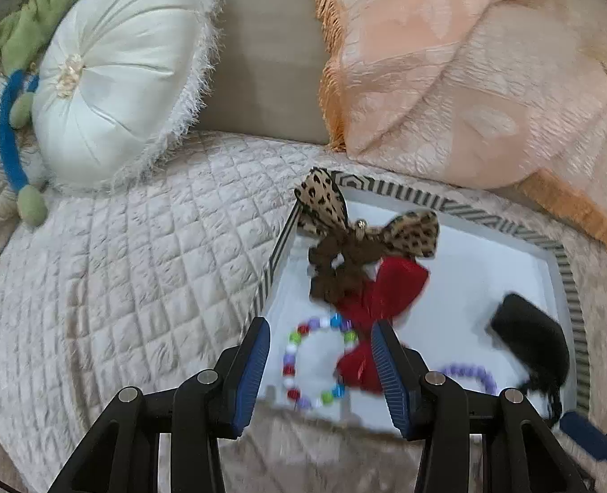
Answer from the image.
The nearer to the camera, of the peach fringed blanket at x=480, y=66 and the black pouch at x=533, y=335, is the black pouch.
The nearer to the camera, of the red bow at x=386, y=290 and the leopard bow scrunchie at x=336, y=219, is the red bow.
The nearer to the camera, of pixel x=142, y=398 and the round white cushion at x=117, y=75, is pixel x=142, y=398.
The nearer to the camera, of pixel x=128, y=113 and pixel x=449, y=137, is pixel x=128, y=113.
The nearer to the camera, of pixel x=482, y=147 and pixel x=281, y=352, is pixel x=281, y=352.
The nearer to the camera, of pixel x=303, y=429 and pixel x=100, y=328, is pixel x=303, y=429.
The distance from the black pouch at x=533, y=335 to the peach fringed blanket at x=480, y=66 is 30.6 centimeters.
